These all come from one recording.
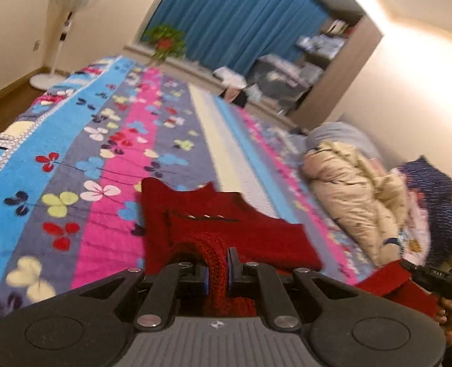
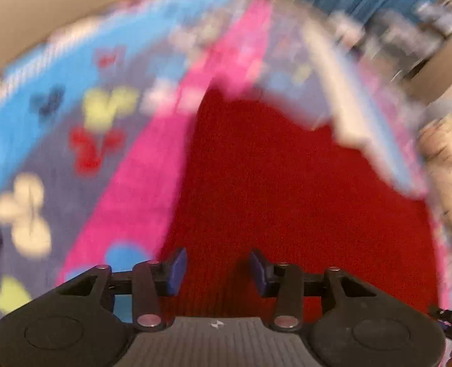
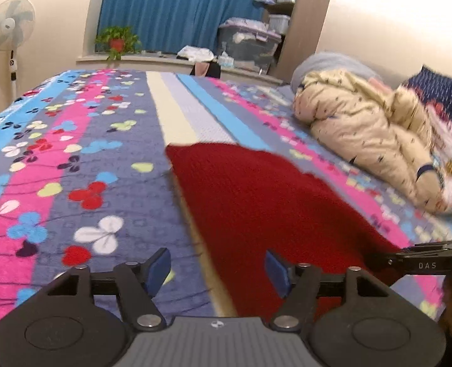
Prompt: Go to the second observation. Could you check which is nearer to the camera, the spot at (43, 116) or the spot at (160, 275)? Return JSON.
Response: {"answer": "spot at (160, 275)"}

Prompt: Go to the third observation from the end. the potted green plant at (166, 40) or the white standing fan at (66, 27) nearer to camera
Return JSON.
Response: {"answer": "white standing fan"}

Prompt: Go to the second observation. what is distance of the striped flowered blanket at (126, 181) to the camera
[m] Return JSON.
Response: {"answer_m": 0.20}

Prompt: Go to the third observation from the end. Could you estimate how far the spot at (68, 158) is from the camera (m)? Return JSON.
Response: {"answer_m": 0.41}

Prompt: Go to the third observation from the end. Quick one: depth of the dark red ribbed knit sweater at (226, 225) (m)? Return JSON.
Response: {"answer_m": 0.48}

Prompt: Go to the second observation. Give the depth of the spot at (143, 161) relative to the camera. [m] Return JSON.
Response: {"answer_m": 0.22}

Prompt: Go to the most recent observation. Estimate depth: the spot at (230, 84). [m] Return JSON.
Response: {"answer_m": 1.50}

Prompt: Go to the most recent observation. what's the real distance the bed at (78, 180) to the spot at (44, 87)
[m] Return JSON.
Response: {"answer_m": 0.83}

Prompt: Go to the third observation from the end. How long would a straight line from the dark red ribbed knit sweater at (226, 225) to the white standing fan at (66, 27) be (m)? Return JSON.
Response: {"answer_m": 2.01}

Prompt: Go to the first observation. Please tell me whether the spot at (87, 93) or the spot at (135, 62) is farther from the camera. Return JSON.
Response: {"answer": "spot at (135, 62)"}

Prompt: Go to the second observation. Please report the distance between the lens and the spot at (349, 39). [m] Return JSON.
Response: {"answer_m": 1.50}

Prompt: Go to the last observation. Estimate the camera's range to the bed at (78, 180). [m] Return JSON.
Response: {"answer_m": 0.34}

